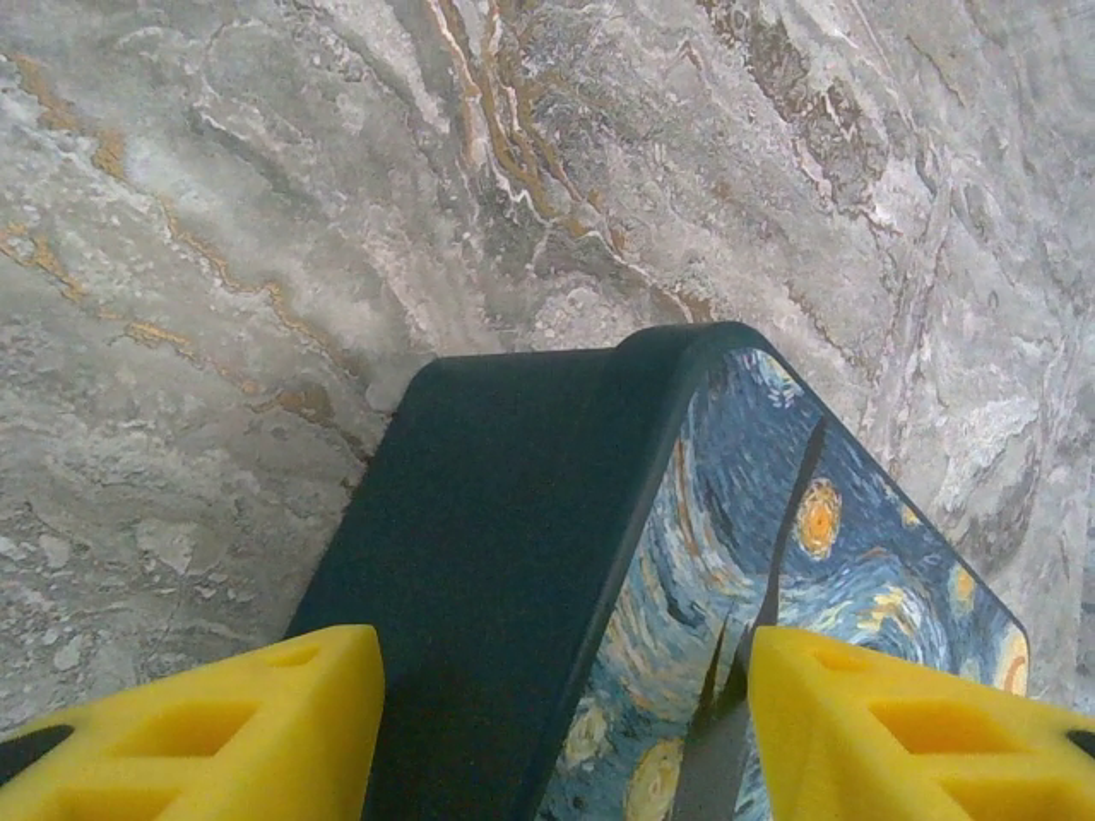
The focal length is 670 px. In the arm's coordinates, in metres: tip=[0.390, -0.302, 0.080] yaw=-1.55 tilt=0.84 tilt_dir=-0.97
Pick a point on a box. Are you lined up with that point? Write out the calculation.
Box: at (497, 513)
Going straight down, the gripper lands at: (557, 659)
Gap right in the picture ≈ -0.002 m
Gap up in the picture ≈ 0.019 m
Picture right, in the arm's axes = (cos(yaw), sin(yaw)) = (cos(-1.55), sin(-1.55)) = (0.021, -1.000)
Picture up, in the arm's axes = (-sin(yaw), cos(yaw)) = (1.000, 0.021)
Move = gap right × picture right + gap up × picture up = -0.002 × (0.021, -1.000) + 0.019 × (1.000, 0.021) = (0.019, 0.002) m
New position = tip + move = (0.390, -0.302) + (0.019, 0.002) = (0.409, -0.300) m
Length of the move = √(0.019² + 0.002²) = 0.019 m
Lined up (within 0.02 m)? 0.019 < 0.02, so yes
